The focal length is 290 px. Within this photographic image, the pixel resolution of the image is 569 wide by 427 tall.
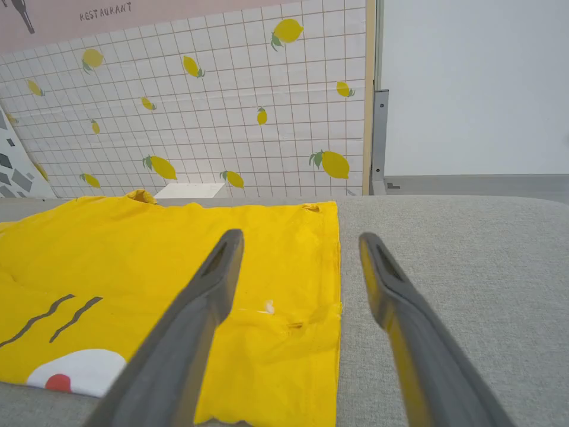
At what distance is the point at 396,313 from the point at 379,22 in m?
0.80

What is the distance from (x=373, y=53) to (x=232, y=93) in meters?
0.38

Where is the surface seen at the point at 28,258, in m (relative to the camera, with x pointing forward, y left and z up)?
(0.333, 0.295, -0.052)

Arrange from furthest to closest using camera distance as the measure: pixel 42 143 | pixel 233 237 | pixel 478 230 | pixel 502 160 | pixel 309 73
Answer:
1. pixel 42 143
2. pixel 502 160
3. pixel 309 73
4. pixel 478 230
5. pixel 233 237

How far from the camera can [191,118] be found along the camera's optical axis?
89.1cm

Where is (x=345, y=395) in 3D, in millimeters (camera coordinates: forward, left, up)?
(179, -38, -112)

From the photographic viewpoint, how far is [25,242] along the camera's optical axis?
35.8cm

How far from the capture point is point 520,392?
167 millimetres

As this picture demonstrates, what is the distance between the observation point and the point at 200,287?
81 millimetres

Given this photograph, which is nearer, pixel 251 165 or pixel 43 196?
pixel 251 165

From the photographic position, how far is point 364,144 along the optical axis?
2.670 feet

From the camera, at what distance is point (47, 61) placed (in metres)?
0.89

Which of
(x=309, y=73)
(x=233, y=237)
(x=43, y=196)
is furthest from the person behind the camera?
(x=43, y=196)

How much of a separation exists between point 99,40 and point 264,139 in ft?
1.77

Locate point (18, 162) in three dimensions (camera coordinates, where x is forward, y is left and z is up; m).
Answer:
(1.161, 1.070, 0.207)

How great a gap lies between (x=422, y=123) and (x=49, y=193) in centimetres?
145.4

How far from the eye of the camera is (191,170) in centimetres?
99.5

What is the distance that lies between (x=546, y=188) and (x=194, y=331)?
123.2 centimetres

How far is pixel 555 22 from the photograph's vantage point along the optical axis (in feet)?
2.25

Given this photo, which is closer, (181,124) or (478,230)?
(478,230)

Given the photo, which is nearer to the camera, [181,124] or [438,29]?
[438,29]

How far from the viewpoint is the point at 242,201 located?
0.43 metres

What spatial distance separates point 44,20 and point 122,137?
375 millimetres
